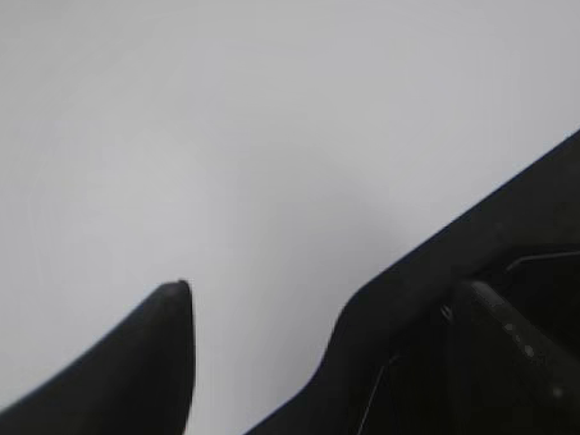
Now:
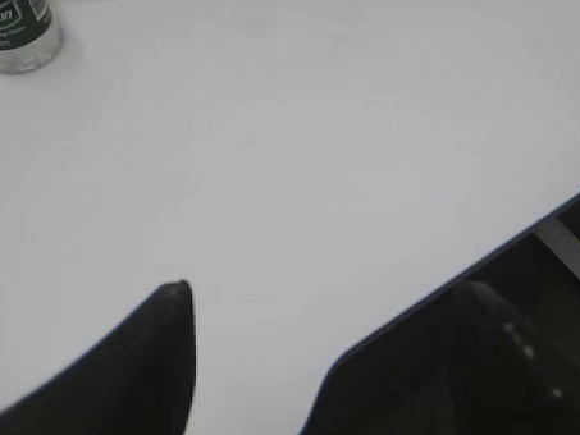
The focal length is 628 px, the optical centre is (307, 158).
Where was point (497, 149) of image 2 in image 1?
[530, 46]
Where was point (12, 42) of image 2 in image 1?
out of view
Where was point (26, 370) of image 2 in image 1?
[48, 321]
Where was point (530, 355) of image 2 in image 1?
on the gripper
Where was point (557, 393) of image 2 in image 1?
on the gripper
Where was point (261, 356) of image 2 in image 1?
[279, 297]
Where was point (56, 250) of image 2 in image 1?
[56, 191]
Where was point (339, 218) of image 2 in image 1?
[353, 141]
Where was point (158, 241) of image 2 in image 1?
[161, 176]
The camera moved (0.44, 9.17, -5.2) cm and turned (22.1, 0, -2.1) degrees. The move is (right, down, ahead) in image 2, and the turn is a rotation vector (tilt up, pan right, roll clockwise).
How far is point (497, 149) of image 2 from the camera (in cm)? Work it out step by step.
In image 1: (530, 46)
Lens distortion: small
Corrected for the turn = (530, 46) rotated by (-22.1, 0, 2.1) degrees = (531, 300)
Shift in y = 300 − 149 = 151 px
Pixels from centre = 300 − 158 = 142 px
Depth = (focal length × move down − pixels from centre × move ahead) ÷ shift = (628 × 9.17 − 142 × (-5.2)) ÷ 151 = (5758.76 − (-738.4)) ÷ 151 = 6497.16 ÷ 151 = 43.0 cm
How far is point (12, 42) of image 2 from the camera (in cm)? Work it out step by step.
In image 1: out of view, so can't triangulate
Estimated depth ≈ 43.7 cm
